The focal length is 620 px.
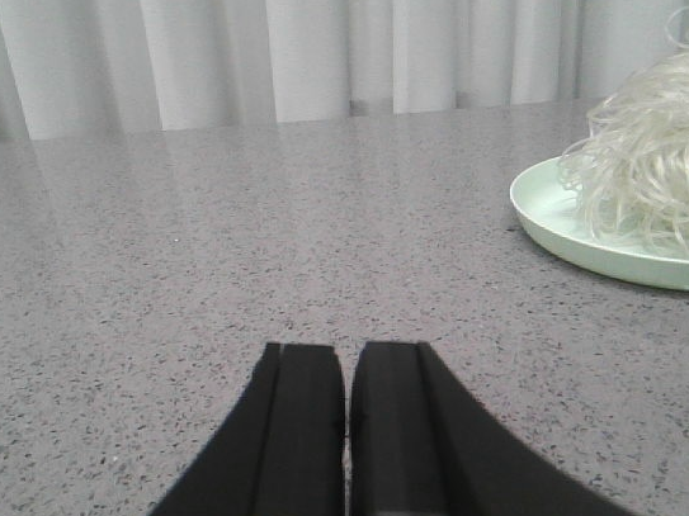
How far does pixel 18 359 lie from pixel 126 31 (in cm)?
51.0

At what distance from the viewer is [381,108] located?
731 millimetres

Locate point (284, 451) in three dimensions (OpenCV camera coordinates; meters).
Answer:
(-0.008, 0.026, 0.083)

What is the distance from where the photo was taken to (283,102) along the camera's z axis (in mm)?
689

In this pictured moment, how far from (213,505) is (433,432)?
33mm

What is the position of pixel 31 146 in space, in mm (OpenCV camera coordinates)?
(-338, -121, 678)

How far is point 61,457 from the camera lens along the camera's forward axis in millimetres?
230

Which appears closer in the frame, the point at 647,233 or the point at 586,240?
the point at 647,233

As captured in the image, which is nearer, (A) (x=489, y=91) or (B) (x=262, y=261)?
(B) (x=262, y=261)

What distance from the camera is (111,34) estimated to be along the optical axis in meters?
0.702

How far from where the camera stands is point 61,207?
0.485 metres

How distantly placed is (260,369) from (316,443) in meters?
0.022

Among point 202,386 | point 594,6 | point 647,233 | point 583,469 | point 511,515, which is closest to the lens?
point 511,515

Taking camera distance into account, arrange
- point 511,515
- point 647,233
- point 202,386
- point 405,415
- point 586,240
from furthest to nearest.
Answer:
point 586,240
point 647,233
point 202,386
point 405,415
point 511,515

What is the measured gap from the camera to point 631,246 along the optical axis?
1.116ft

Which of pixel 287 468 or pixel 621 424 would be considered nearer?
pixel 287 468

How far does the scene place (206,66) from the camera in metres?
0.693

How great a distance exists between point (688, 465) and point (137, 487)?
18.0 cm

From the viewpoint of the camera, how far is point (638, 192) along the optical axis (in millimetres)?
321

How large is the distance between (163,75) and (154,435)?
0.528 metres

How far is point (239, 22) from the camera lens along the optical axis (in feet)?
2.264

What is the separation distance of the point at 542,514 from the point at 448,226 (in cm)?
33.1

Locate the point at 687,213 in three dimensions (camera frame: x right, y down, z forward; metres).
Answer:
(0.176, -0.023, 0.320)
